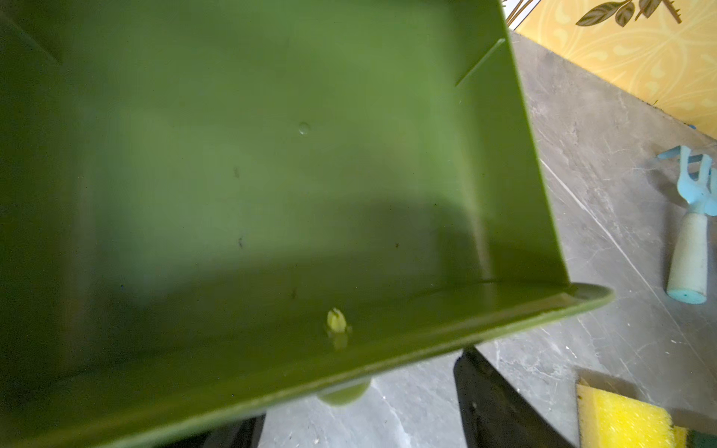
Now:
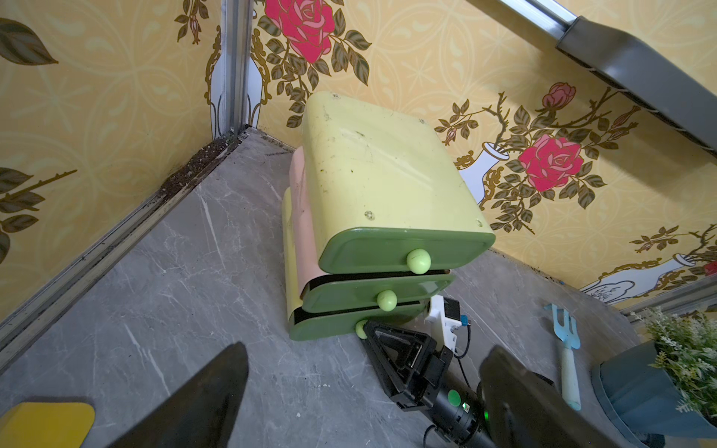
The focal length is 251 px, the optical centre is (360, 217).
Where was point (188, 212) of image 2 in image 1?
out of view
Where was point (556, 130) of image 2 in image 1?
out of view
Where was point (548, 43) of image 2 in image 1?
out of view
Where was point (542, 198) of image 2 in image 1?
out of view
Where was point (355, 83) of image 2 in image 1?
out of view
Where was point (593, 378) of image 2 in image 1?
out of view
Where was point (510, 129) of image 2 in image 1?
out of view
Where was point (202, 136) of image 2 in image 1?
out of view
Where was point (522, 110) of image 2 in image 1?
out of view
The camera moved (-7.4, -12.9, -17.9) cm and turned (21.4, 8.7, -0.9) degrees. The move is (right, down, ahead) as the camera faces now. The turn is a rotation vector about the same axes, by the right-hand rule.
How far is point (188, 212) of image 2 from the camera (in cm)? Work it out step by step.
In image 1: out of view, so can't triangulate
Estimated depth ≈ 39.2 cm
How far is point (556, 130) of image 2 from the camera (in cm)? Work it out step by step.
In image 1: out of view, so can't triangulate
Estimated depth ≈ 47.8 cm
